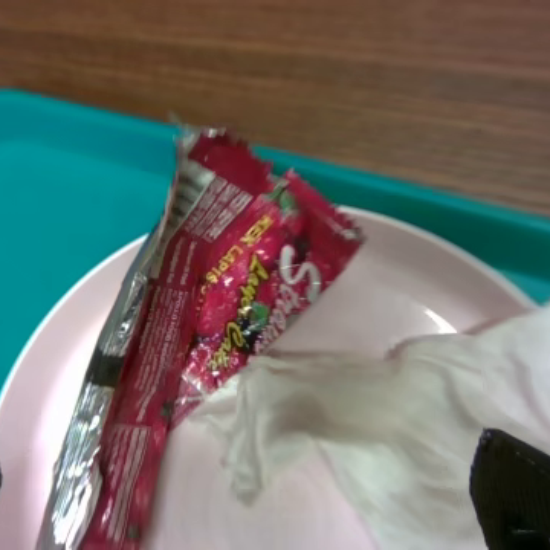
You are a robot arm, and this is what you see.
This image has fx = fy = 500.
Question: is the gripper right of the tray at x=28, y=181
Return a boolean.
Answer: true

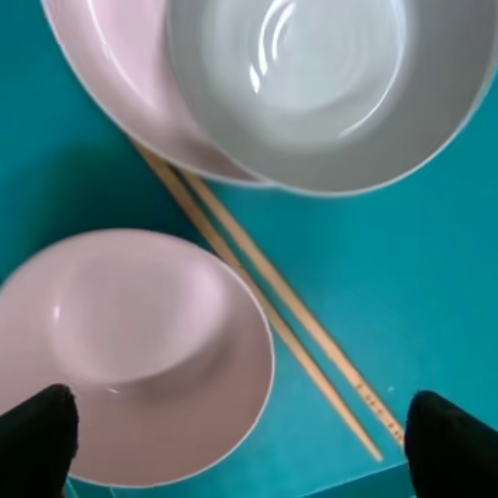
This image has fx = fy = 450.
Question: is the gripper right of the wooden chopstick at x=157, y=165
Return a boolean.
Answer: true

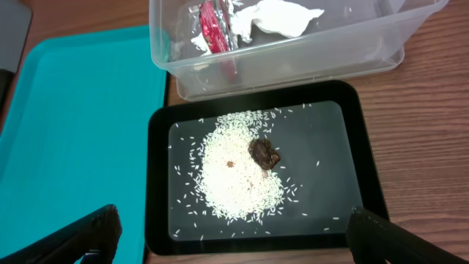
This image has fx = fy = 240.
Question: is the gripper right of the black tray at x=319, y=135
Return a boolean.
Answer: false

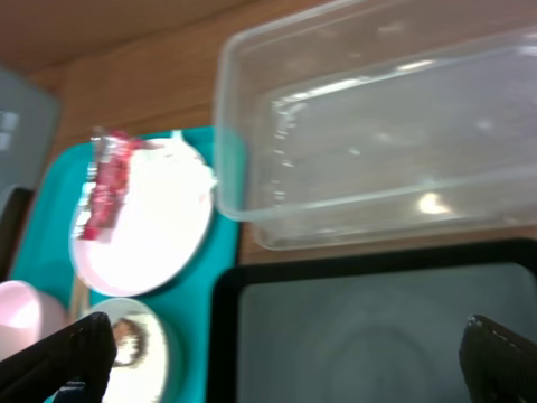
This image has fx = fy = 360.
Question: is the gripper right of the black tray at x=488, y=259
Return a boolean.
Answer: false

